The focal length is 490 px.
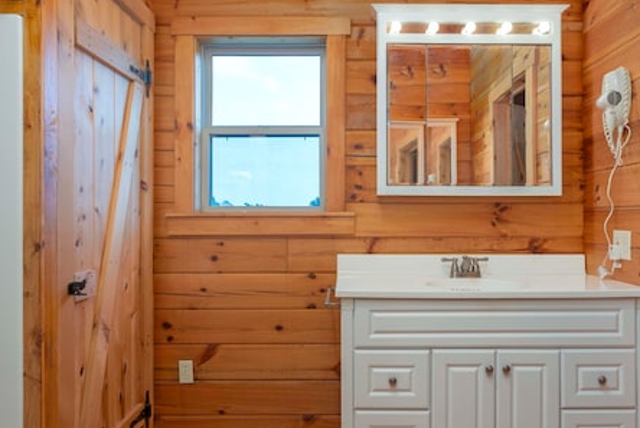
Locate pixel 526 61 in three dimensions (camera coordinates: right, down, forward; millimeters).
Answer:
(1022, -753, 2336)

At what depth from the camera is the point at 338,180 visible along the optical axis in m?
2.46

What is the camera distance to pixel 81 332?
1.86m

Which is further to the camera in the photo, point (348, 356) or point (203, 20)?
point (203, 20)

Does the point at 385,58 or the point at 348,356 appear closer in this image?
the point at 348,356

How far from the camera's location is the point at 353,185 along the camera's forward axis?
246 cm

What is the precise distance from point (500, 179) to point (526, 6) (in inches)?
33.5

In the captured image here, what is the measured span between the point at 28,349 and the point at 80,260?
0.37 meters

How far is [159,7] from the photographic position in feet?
8.26

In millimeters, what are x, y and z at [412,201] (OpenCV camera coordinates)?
(471, -65, 2429)

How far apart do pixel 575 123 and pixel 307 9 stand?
4.82ft

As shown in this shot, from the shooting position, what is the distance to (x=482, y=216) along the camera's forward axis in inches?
94.7

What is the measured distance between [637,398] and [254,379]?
5.57 feet

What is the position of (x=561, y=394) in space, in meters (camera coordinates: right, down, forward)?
(0.95, 0.70, 1.84)

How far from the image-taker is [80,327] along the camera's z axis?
184 centimetres

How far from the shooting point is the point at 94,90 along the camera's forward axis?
1969mm

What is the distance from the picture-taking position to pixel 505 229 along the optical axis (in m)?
2.39

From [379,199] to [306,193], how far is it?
15.6 inches

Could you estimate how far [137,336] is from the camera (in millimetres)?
2356

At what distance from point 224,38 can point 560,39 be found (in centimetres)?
167
